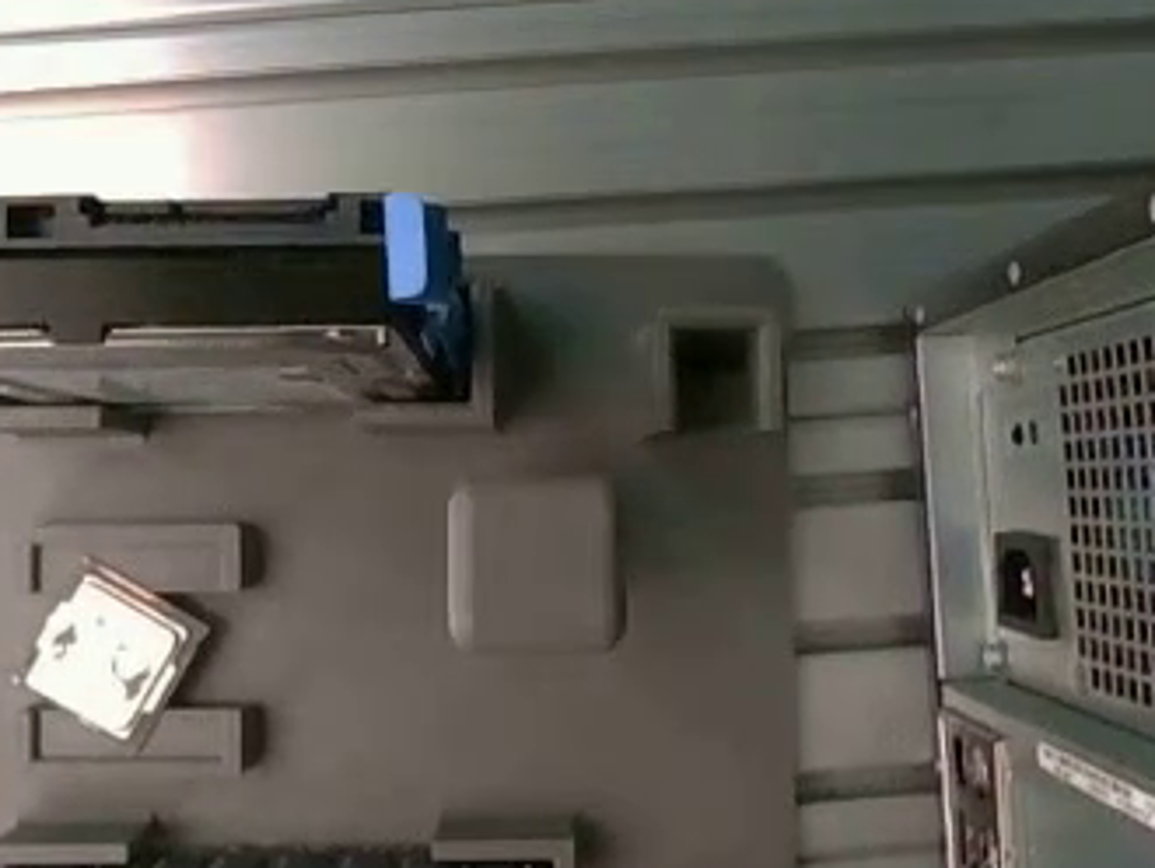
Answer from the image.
Query: When a scanner sweeps this picture from top to bottom, does it reach the small silver chip near (110, 656) earlier than the disk?
Result: No.
Query: Would someone who claims the disk lies right of the image centre be mistaken?
Result: Yes.
Query: Is `depth(the disk) - depth(the small silver chip near (110, 656))` positive or negative?
Result: Negative.
Query: With a gradient filter shading the upper part of the frame, which of the disk or the small silver chip near (110, 656) receives heavier shading?
Result: The disk.
Query: Sharing only one half of the picture, right or left, which half would mostly show the disk?
Result: Left.
Query: In 'the small silver chip near (110, 656) is ___ the camera than the disk', which phrase, closer to or farther from, would make the sentence wrong?
Result: Closer to.
